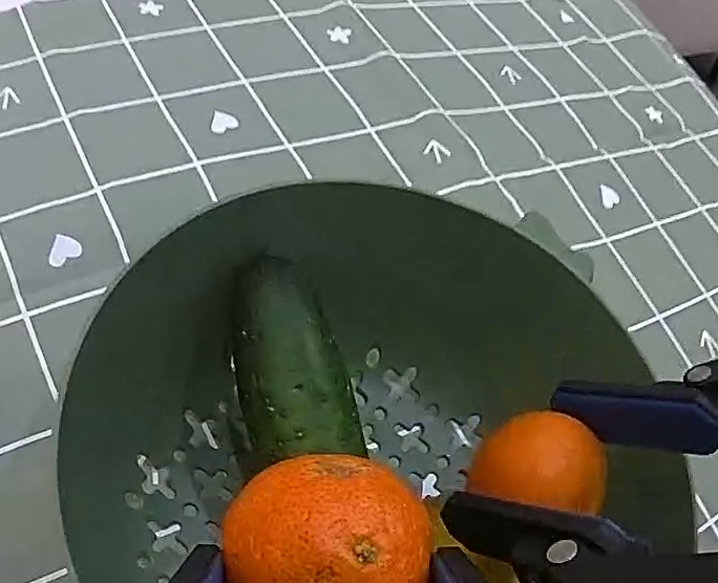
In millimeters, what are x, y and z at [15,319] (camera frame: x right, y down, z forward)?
(-132, 8, 282)

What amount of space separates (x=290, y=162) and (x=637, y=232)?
194 millimetres

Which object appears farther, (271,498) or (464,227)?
(464,227)

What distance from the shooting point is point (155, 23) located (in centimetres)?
40.0

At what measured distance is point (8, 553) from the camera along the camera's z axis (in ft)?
0.77

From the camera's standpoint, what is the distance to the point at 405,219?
10.69 inches

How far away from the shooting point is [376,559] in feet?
0.43

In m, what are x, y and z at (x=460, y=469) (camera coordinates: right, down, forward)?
(0.040, 0.069, 0.301)

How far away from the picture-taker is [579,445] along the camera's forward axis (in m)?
0.20

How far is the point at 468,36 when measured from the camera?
0.47 metres

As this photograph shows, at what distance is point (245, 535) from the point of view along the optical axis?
0.14 metres

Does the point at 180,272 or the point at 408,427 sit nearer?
the point at 180,272

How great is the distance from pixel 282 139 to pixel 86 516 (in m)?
0.23

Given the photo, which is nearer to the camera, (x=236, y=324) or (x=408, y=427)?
(x=236, y=324)

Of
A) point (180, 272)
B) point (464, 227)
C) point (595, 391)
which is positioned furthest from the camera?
point (464, 227)

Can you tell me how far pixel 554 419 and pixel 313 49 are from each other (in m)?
0.28

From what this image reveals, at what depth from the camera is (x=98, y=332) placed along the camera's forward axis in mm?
205

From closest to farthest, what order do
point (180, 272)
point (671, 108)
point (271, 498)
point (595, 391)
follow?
1. point (271, 498)
2. point (595, 391)
3. point (180, 272)
4. point (671, 108)

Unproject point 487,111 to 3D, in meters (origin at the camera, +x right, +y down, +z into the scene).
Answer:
(0.072, -0.102, 0.430)

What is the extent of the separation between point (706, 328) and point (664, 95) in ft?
0.64

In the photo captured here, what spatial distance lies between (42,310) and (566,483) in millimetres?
204

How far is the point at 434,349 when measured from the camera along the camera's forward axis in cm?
30.0

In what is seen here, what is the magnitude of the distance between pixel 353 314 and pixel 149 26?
21.8 cm
